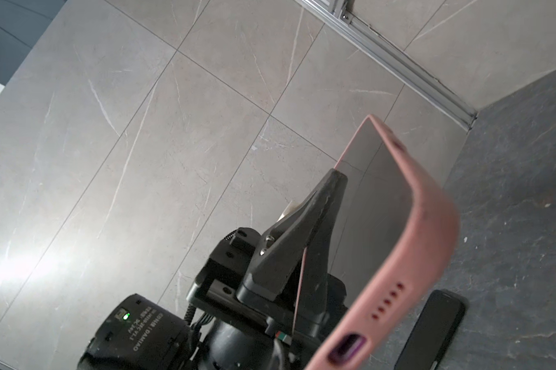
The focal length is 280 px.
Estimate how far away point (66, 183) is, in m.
0.601
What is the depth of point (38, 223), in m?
0.591
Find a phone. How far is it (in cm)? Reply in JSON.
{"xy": [442, 316], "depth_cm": 42.1}
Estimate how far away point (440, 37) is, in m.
0.600
